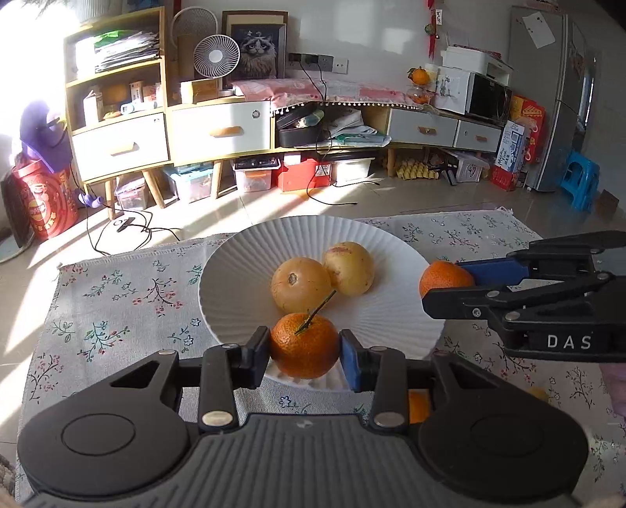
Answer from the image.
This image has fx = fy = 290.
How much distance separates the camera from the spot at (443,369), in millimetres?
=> 78
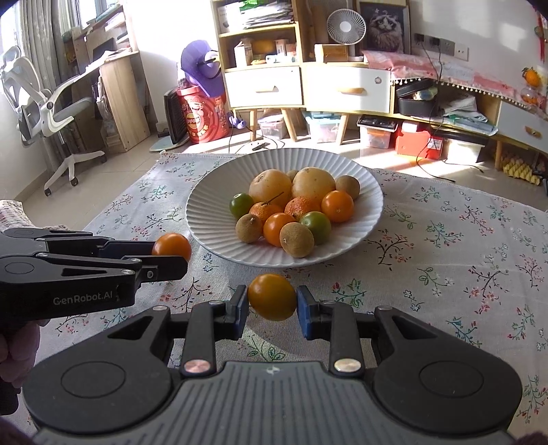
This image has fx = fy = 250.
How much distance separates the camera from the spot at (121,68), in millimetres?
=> 1221
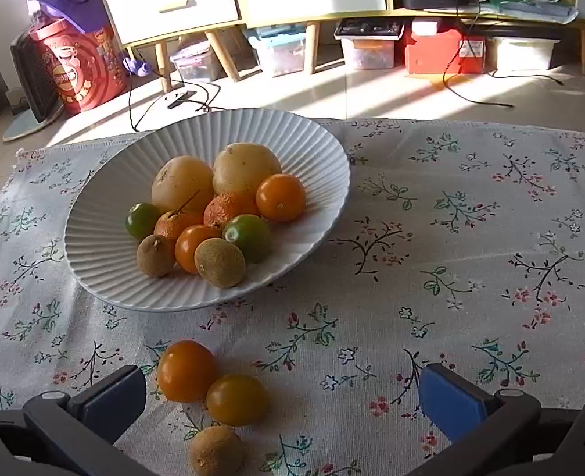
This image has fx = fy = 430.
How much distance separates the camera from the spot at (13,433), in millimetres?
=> 65
